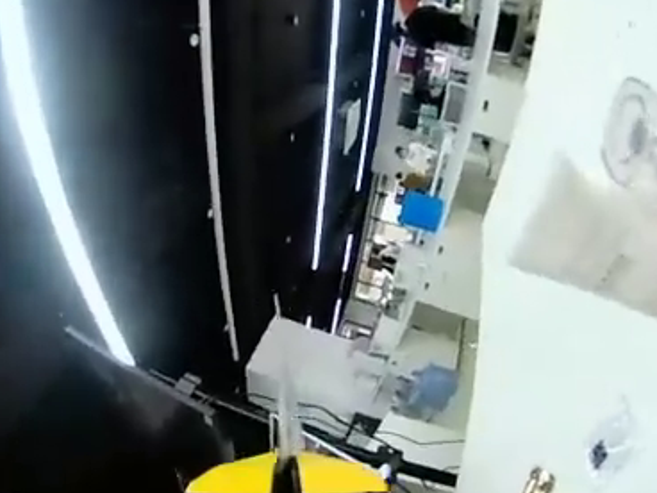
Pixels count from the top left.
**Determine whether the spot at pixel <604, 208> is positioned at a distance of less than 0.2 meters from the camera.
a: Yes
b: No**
a

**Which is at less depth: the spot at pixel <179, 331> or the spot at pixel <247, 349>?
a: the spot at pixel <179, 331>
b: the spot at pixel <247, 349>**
a

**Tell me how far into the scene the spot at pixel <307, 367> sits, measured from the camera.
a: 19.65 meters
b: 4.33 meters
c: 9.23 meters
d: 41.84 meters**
b

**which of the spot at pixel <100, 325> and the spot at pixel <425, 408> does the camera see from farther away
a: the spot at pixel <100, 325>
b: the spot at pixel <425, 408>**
b

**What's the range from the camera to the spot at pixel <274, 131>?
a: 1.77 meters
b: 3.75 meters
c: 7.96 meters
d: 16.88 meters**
b

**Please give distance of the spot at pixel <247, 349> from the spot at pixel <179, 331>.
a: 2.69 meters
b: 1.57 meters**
b

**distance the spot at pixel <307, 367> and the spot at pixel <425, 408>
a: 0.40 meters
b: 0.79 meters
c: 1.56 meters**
c

